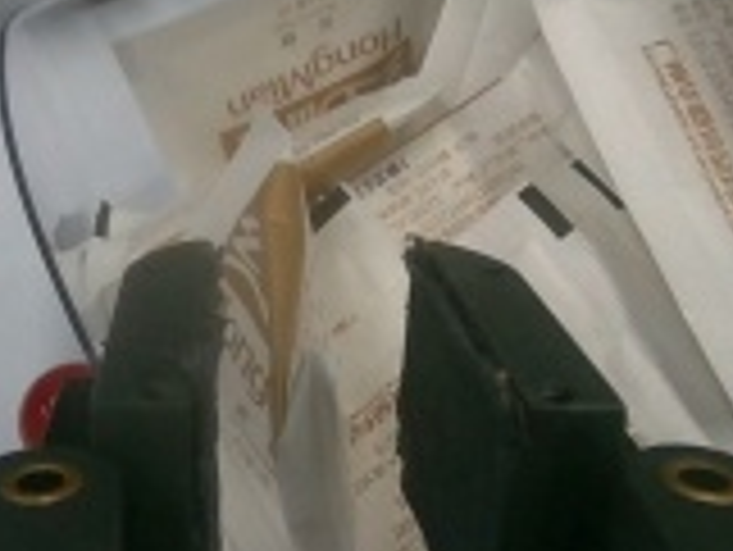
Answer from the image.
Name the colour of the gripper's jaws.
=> Very dark green or black
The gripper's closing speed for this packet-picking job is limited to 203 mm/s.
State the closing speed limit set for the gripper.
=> The gripper's closing speed limit is 203 mm/s.
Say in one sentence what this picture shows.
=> A gripper's open jaws are poised over a pile of printed paper packets.
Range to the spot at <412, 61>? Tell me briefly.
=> The range from the camera to the spot at <412, 61> is 19.7 cm.
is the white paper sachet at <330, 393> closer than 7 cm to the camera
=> no
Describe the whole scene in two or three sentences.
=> Two dark gripper jaws reach towards a jumble of white paper packets with brown printing, some with brown bands. The packets overlap at different angles against a pale background, and a dark curved line runs down the left side. Part of a round red object shows at the lower left.
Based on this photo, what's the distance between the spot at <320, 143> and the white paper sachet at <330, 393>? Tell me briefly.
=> Going straight from the spot at <320, 143> to the white paper sachet at <330, 393> covers 4.2 cm.
